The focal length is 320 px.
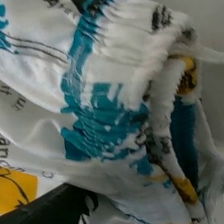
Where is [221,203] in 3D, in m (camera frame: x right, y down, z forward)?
(0.052, 0.043, 0.144)

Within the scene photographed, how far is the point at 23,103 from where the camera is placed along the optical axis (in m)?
0.12

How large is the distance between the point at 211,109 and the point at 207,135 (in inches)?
0.46

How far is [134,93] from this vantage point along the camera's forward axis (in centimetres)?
8.7

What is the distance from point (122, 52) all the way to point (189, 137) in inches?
1.57

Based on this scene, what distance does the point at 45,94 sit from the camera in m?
0.10

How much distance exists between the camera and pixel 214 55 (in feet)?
0.36

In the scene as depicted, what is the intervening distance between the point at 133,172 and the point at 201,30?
0.05m

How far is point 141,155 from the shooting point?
0.323 ft

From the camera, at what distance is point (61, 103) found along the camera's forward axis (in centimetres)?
10.1

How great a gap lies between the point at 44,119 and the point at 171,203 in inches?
2.08

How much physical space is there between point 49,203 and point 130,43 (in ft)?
0.20

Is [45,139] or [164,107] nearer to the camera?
[164,107]

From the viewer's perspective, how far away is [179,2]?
0.359ft

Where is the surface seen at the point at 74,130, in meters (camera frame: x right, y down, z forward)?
(-0.012, 0.006, 0.106)

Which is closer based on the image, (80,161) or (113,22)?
(113,22)

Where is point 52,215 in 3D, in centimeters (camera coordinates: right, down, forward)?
(-2.0, 3.5, 11.0)

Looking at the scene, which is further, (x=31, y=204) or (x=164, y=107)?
(x=31, y=204)

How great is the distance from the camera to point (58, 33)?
0.10 metres

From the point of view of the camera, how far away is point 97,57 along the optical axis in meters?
0.09

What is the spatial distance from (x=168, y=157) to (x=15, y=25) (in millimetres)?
59
